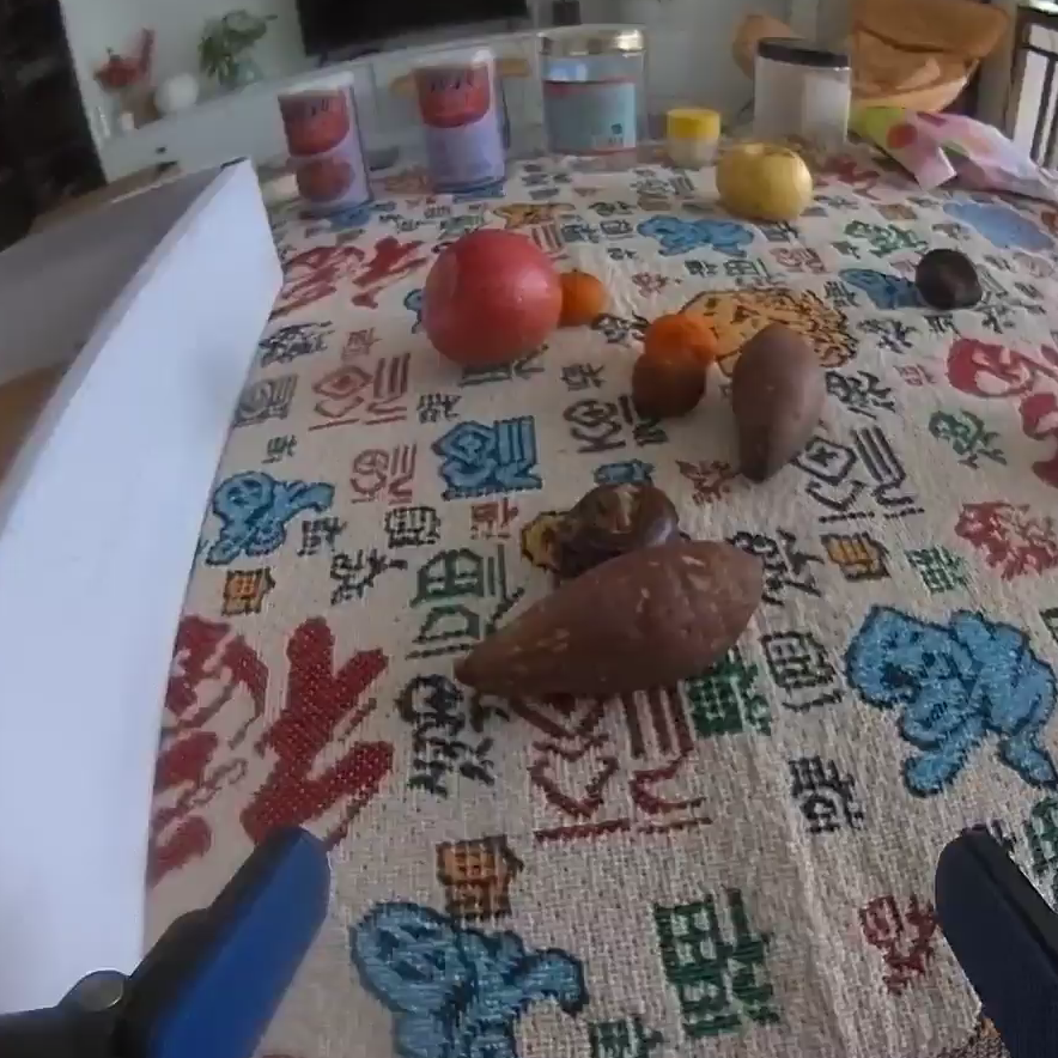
If the image is given a quarter turn counterclockwise, would the red pomegranate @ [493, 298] end up above or below the dark brown fruit @ [652, 616]? below
To move the yellow apple farther from the middle of the picture, which way would it have to go, right or left? right
I want a half-size crop that includes the yellow apple. Which half do I discard, right or left? left
When the wrist drifts left in the image from above the red pomegranate, is it going away from or toward the dark brown fruit @ [652, 616]? away from
